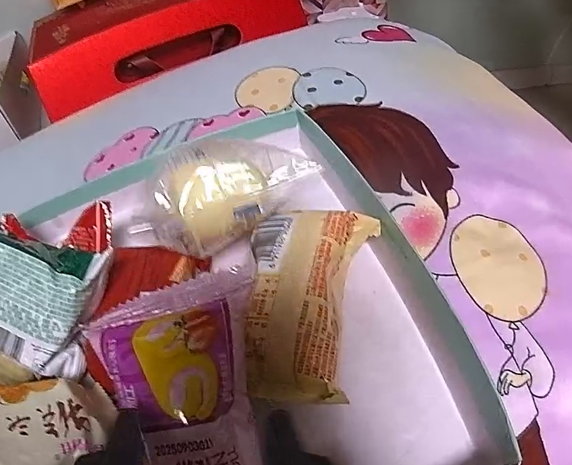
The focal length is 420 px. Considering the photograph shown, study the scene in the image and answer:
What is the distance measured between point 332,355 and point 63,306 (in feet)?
0.37

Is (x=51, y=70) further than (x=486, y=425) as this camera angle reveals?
Yes

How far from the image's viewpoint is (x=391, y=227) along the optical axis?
0.644 ft

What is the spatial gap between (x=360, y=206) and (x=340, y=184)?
23 mm

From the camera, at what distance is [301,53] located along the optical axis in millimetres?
363

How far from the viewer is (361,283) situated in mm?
207

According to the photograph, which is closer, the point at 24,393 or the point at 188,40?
the point at 24,393

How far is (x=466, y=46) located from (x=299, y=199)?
103.3 cm

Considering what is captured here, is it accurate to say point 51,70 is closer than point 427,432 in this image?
No

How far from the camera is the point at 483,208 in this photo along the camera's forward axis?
230 mm

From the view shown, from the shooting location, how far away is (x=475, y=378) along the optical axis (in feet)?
0.49

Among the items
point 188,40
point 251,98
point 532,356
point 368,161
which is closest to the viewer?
point 532,356

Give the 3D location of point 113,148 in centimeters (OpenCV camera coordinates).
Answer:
(-13.6, -7.2, 31.4)

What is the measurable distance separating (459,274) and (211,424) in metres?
0.14

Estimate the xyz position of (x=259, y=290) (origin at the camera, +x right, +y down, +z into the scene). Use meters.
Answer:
(-0.010, 0.023, 0.162)

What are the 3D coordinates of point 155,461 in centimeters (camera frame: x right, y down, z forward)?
(-4.0, 7.3, 11.4)

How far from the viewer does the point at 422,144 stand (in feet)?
0.87

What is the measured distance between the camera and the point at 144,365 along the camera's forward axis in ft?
0.41

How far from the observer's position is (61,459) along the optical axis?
114mm

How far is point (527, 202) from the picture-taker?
23.2cm

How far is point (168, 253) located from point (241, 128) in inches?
4.15

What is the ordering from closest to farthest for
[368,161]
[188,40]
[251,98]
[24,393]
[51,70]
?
[24,393] → [368,161] → [251,98] → [51,70] → [188,40]

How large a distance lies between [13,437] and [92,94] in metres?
0.41
